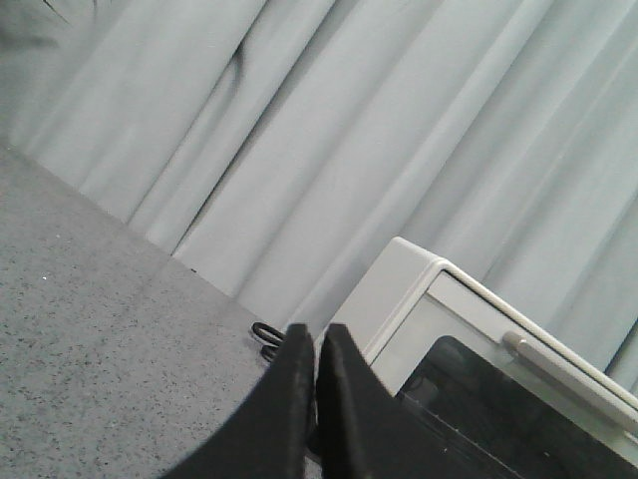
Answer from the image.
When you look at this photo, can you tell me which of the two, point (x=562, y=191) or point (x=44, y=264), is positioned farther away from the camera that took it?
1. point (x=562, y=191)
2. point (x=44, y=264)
1
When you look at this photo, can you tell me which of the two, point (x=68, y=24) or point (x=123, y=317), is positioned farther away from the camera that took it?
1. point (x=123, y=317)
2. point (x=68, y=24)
2
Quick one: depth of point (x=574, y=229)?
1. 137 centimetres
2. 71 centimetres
2
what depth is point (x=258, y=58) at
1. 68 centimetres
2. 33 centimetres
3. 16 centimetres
1
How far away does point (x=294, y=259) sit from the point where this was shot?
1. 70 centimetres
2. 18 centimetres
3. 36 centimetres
1
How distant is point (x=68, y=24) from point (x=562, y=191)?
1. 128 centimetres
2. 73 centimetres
2
